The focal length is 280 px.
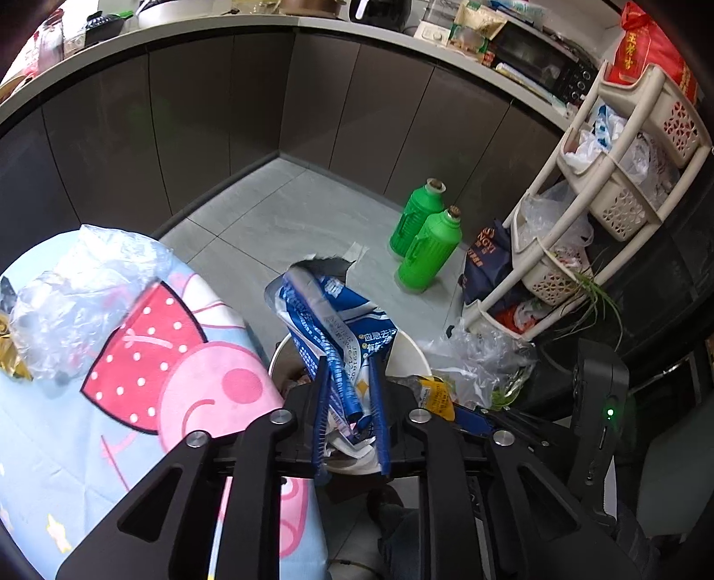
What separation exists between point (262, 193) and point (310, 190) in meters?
0.23

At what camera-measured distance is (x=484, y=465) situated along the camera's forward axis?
6.5cm

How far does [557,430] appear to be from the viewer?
6.04 inches

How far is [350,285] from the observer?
96.2cm

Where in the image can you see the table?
[67, 446]

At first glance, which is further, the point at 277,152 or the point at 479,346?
the point at 277,152

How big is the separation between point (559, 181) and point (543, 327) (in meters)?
0.49

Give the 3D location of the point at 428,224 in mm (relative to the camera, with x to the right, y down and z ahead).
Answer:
(239, -231, 793)

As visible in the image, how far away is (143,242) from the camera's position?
0.713 feet

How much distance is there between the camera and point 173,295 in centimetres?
19.7

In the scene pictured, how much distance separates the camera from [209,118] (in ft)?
2.44

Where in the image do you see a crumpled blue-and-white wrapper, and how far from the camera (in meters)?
(333,330), 0.146 meters

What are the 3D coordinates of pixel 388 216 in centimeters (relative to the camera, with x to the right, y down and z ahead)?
(17.8, -38.8, 121.8)

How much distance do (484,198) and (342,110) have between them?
28.08 inches

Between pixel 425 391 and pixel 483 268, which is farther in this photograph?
pixel 483 268

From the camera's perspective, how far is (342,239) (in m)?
1.07

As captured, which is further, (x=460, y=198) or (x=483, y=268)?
(x=460, y=198)

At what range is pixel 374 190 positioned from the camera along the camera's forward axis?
1220 mm

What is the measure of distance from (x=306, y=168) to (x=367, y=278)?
0.73m
